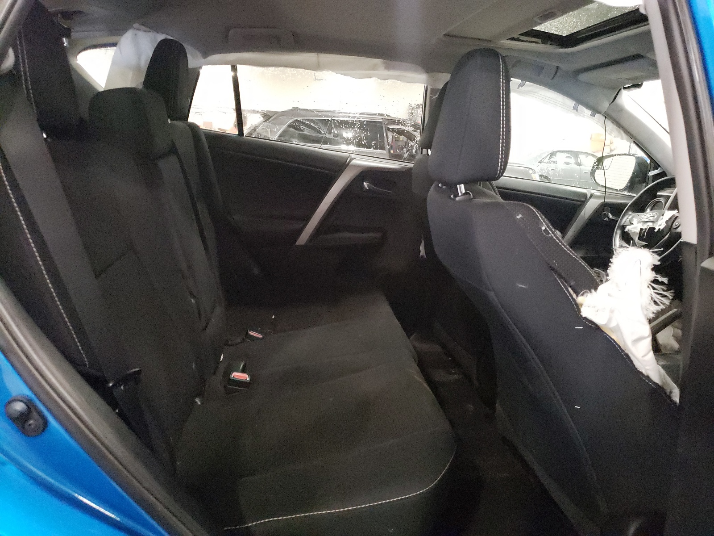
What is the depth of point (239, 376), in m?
1.330
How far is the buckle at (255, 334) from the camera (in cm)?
160.1
